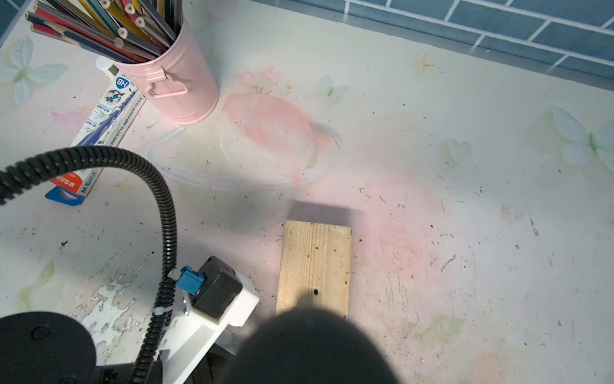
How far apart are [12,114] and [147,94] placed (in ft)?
0.874

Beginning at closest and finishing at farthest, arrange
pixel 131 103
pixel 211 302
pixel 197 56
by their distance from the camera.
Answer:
pixel 211 302, pixel 197 56, pixel 131 103

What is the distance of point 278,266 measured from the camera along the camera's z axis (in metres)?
0.327

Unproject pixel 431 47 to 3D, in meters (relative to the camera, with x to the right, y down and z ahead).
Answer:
(0.198, -0.215, 0.412)

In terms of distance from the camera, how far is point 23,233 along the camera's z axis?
1.080ft

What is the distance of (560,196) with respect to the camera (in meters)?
0.358

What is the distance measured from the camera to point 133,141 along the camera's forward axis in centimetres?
36.4

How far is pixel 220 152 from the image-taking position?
36.2 cm

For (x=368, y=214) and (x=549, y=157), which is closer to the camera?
(x=368, y=214)

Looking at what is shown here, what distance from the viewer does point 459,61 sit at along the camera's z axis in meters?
0.405

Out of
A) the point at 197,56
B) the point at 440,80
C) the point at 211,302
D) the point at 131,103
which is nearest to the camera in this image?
the point at 211,302

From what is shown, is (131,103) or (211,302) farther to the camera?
(131,103)

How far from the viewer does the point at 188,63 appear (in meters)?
0.293

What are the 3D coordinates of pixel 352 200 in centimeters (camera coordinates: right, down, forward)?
(6.2, 1.2, 34.9)

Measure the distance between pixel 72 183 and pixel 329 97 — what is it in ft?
1.222

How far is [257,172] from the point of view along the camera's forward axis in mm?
356

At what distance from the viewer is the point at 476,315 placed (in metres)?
0.319

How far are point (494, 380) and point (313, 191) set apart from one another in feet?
0.974

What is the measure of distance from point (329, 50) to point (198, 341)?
1.306 ft

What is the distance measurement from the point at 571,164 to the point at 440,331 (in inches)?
11.47

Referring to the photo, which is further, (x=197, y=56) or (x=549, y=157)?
(x=549, y=157)

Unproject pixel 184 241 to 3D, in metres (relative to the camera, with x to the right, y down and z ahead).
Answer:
(-0.161, 0.062, 0.332)

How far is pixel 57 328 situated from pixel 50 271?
31.8cm
